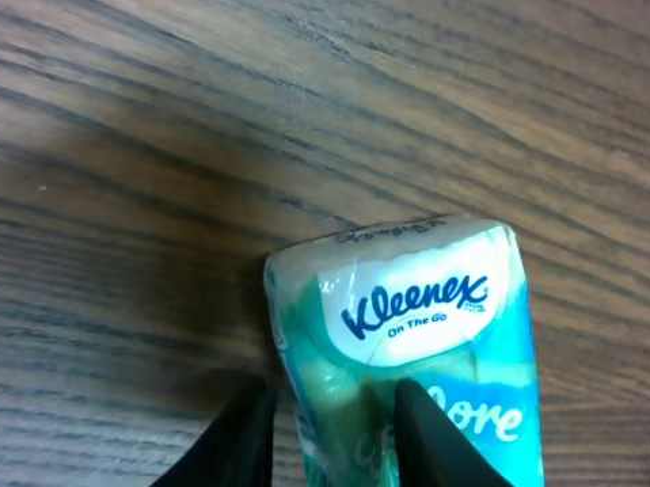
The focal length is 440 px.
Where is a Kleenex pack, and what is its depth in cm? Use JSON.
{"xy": [399, 296], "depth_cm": 8.3}
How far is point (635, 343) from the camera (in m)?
0.137
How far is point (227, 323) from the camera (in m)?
0.100
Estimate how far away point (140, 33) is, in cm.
8.6
